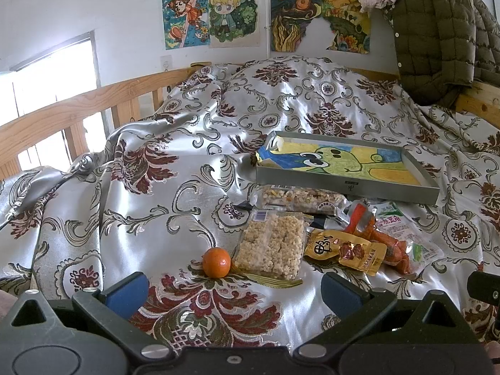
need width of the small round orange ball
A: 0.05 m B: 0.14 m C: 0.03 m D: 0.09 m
C
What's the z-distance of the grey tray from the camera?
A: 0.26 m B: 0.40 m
B
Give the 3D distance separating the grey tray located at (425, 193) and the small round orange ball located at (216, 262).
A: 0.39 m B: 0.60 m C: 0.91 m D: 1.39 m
A
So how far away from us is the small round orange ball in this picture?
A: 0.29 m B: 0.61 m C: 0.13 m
A
